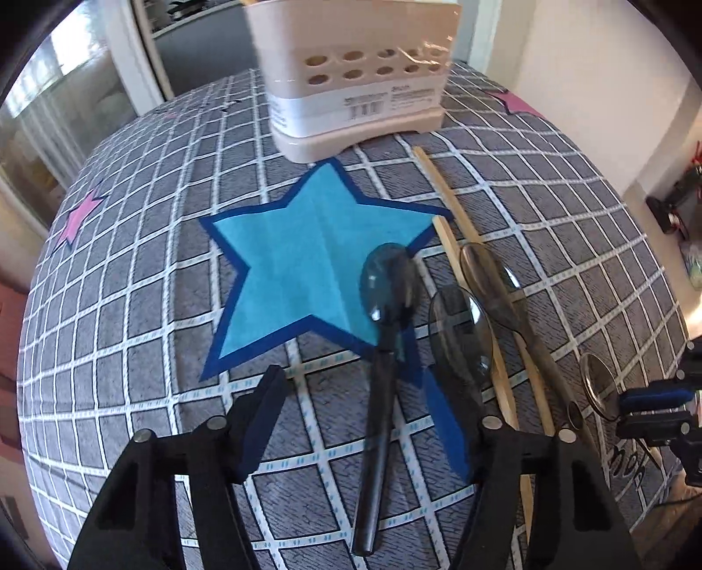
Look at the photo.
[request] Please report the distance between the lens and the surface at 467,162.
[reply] Approximately 19 cm.
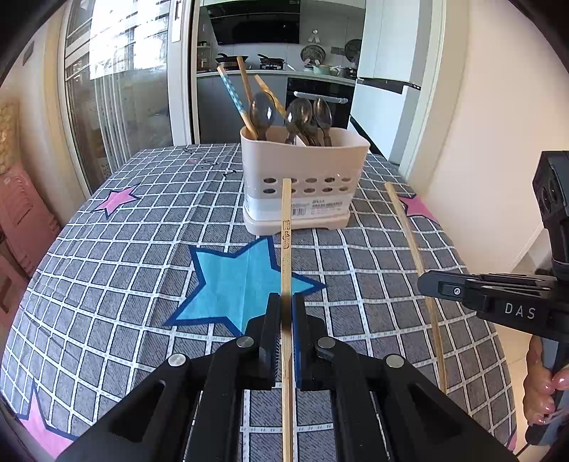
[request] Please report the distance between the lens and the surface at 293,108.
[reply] Approximately 24 cm.
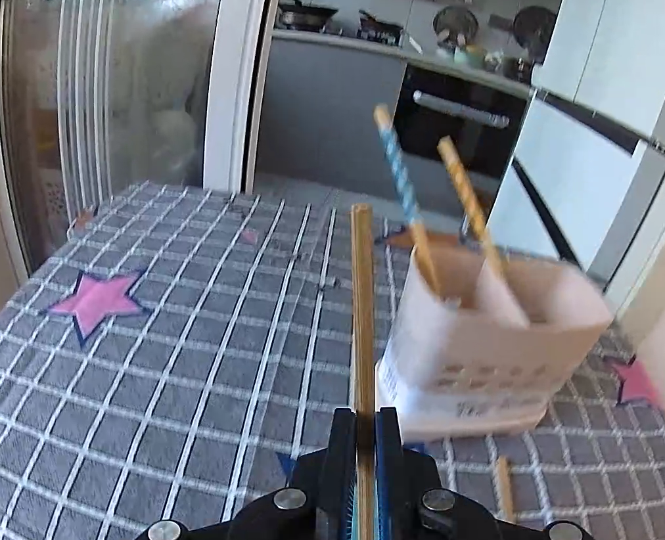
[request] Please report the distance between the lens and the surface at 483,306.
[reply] Approximately 28 cm.
